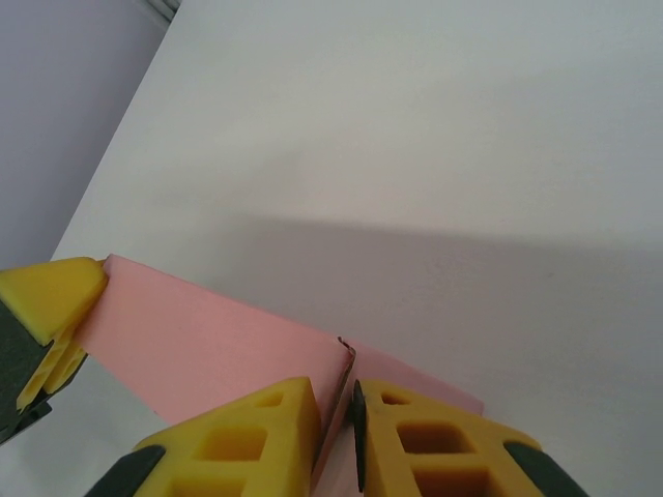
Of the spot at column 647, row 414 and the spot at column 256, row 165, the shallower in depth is the spot at column 647, row 414.
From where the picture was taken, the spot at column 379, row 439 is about 66 mm away.
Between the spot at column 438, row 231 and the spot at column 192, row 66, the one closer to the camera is the spot at column 438, row 231.
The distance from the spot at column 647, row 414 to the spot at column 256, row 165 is 267 mm.
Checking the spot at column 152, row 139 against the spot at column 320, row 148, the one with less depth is the spot at column 320, row 148.
